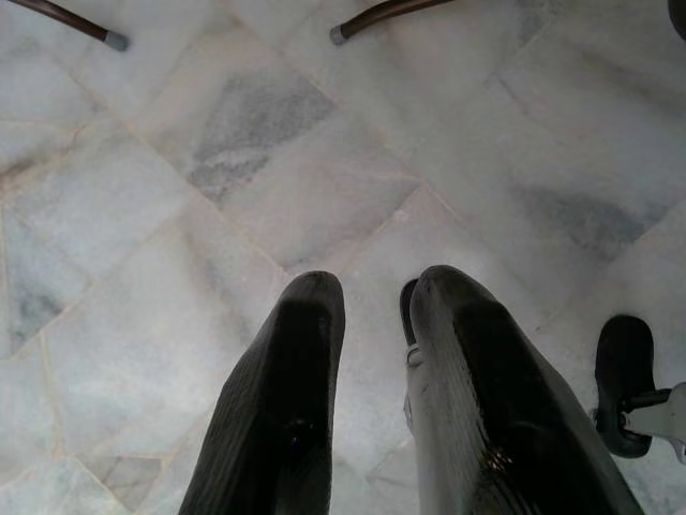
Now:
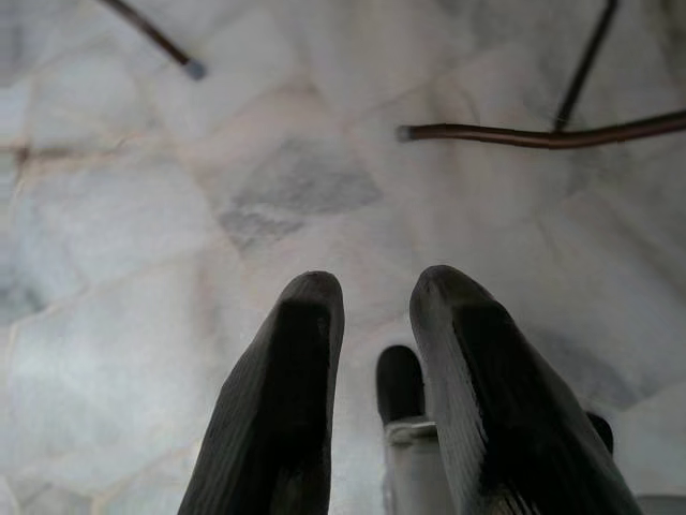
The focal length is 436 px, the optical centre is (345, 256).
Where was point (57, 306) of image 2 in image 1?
[71, 304]
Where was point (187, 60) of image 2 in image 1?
[106, 34]
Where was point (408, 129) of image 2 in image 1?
[340, 28]
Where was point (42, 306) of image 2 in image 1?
[59, 308]
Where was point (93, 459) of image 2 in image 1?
[149, 427]
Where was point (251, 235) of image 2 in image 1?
[222, 184]
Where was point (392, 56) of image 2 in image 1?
out of view
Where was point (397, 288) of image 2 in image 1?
[374, 190]
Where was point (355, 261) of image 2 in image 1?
[327, 177]
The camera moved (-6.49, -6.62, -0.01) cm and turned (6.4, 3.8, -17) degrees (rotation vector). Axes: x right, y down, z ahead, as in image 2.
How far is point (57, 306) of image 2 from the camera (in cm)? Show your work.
Same point in image 1: (71, 304)
Lens distortion: small
With the camera's turn undone = (71, 304) rotated by (-6.4, -3.8, 17) degrees = (17, 265)
Shift in y = 265 - 306 = -41 px
Pixels from centre = 265 - 256 = 9 px
Depth = (focal length × move down - pixels from centre × move ahead) / shift = (436 × (-6.62) - 9 × (-0.01)) / (-41) = (-2886.32 - (-0.09)) / (-41) = -2886.23 / (-41) = 70.4 cm
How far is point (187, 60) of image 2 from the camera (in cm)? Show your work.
Same point in image 1: (106, 34)
Lens distortion: small
With the camera's turn undone = (106, 34) rotated by (-6.4, -3.8, 17) degrees = (150, 24)
Shift in x = 150 - 187 = -37 px
Pixels from centre = 150 - 345 = -195 px
Depth = (focal length × move right - pixels from centre × move ahead) / shift = (436 × (-6.49) - (-195) × (-0.01)) / (-37) = (-2829.64 - 1.95) / (-37) = -2831.59 / (-37) = 76.5 cm
